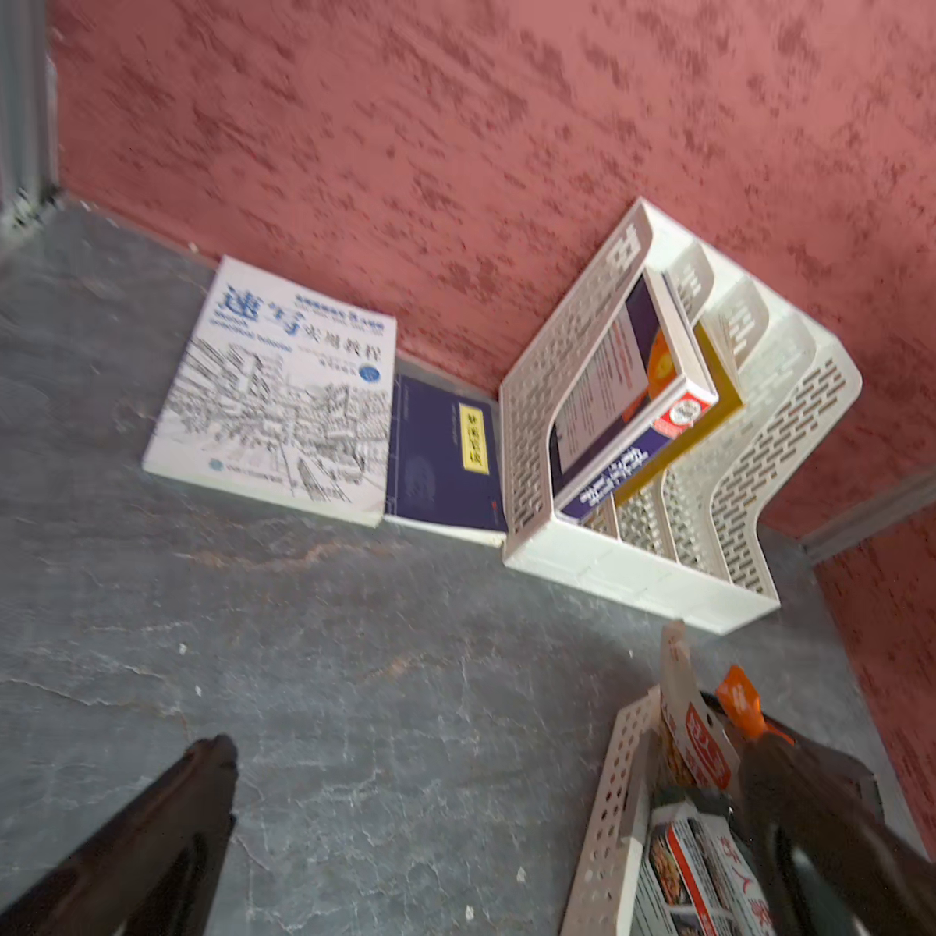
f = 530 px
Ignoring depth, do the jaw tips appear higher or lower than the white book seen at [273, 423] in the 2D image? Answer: lower
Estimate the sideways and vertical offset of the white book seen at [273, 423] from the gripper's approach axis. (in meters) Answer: 0.193 m left and 0.095 m down
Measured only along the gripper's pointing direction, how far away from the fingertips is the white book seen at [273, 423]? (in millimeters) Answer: 376 mm
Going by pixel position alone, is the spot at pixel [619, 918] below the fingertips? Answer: yes
